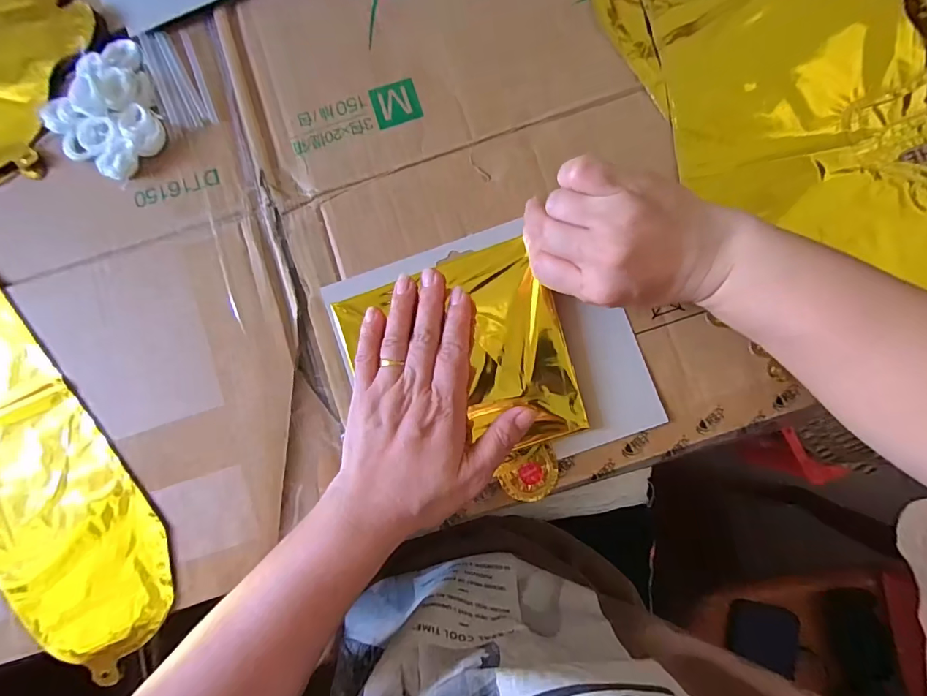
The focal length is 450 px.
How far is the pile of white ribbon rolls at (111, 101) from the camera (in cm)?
32.1
